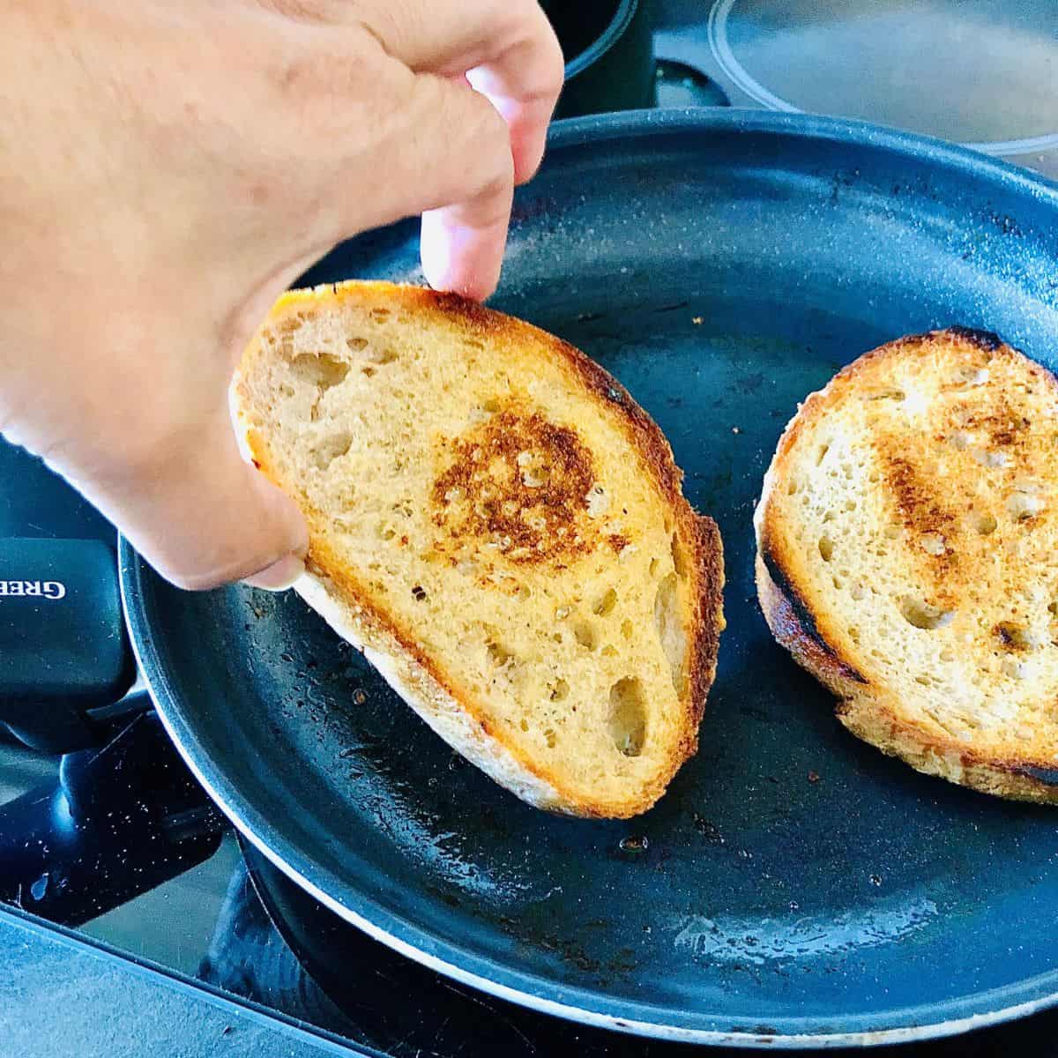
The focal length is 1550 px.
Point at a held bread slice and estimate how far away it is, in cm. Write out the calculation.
Position in the image: (494, 536)
Endpoints: (300, 291), (676, 769)
Span in the image = √((676 − 300)² + (769 − 291)²) = 608 px
True span ≈ 12.0 cm
Distance = focal length × true span / span in the image = 1550 × 12.0 / 608 = 30.6 cm
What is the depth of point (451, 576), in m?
0.300
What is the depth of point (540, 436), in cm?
31.6
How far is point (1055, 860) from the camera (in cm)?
29.0
